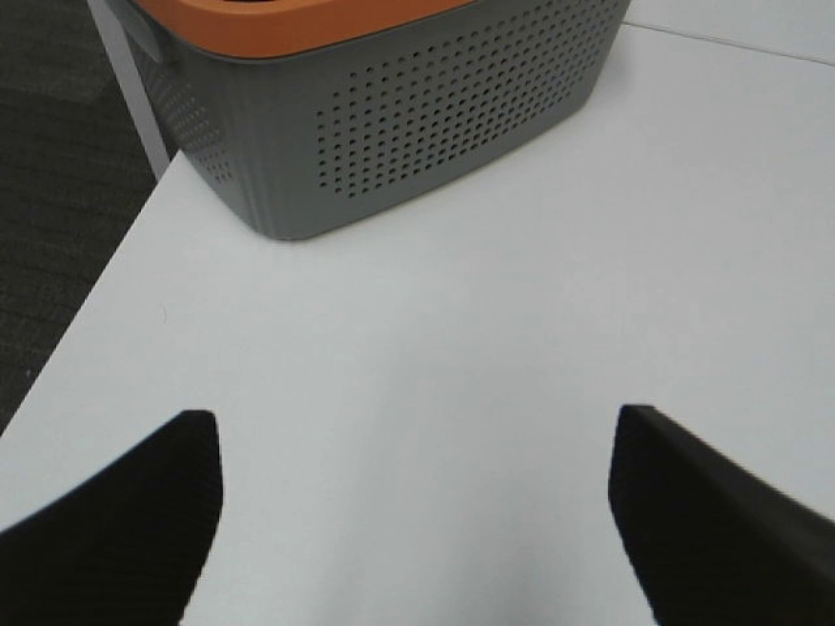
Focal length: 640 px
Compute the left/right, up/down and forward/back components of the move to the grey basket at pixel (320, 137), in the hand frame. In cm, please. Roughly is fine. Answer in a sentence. I can touch the grey basket at pixel (320, 137) with my fingertips by moving 5 cm to the left, 2 cm up and 29 cm forward.
